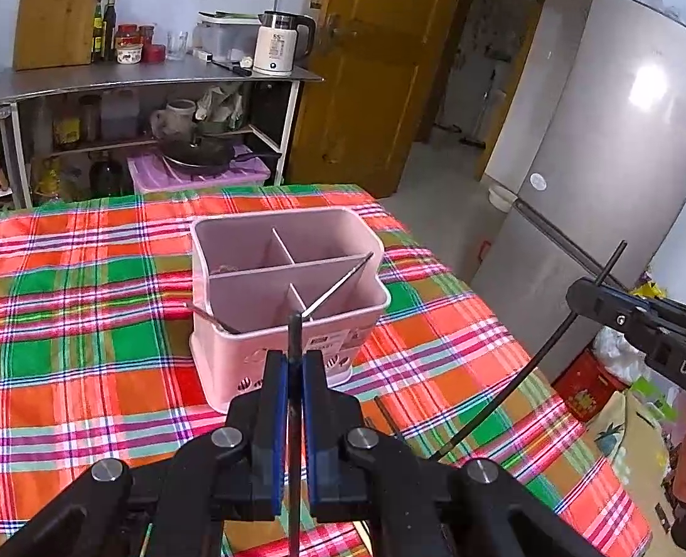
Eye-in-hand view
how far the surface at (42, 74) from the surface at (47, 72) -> 2.1 centimetres.
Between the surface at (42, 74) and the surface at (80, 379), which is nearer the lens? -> The surface at (80, 379).
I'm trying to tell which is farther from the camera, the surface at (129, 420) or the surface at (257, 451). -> The surface at (129, 420).
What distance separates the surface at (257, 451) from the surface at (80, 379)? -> 30.0 centimetres.
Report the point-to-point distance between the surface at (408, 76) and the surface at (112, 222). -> 175.9 centimetres.
